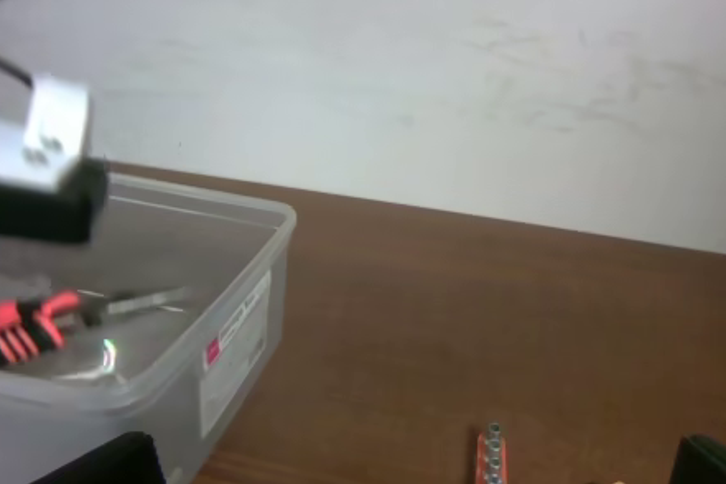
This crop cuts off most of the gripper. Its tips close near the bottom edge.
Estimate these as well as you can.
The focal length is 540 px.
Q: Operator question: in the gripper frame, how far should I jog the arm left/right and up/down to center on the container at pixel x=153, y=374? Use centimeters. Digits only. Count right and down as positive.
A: [-10.2, 5.4]
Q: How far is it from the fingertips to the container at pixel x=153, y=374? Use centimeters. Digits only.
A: 15.1
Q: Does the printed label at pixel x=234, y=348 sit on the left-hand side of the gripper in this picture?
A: Yep
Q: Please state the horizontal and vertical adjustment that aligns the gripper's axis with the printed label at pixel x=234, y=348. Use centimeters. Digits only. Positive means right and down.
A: [-9.5, 8.4]
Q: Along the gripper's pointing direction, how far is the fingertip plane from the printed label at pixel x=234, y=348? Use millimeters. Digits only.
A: 163
